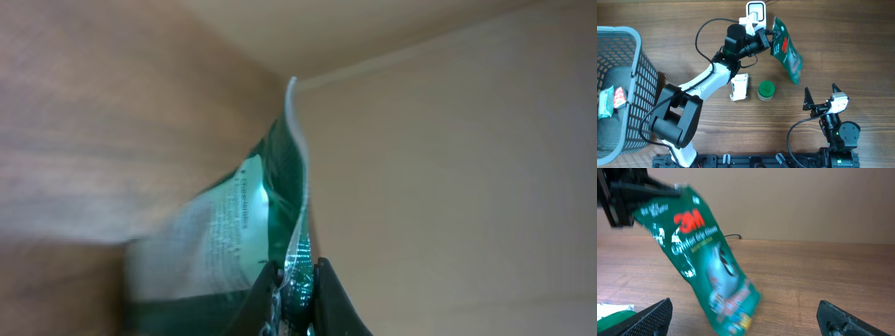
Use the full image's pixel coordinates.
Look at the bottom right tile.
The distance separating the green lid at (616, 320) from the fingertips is 21 cm.
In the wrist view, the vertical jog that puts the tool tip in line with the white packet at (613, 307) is 17 cm down.
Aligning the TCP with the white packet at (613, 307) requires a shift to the left.
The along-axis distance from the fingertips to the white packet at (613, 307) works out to 17 cm.
